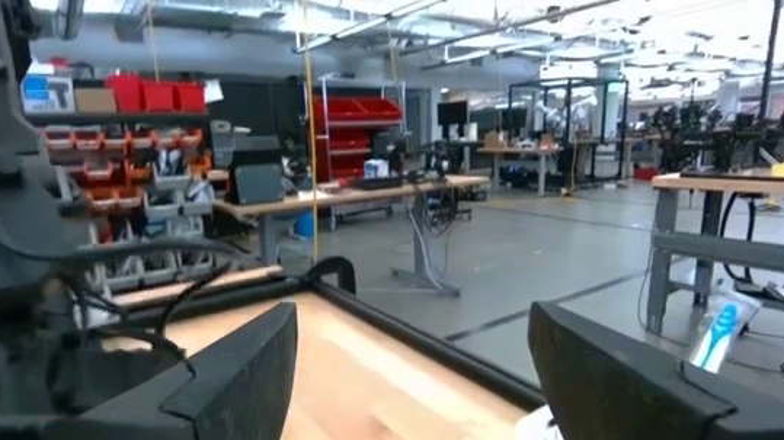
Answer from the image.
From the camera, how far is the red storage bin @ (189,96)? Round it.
The camera is 215 centimeters from the red storage bin @ (189,96).

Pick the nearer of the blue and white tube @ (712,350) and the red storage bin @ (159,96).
Closer: the blue and white tube

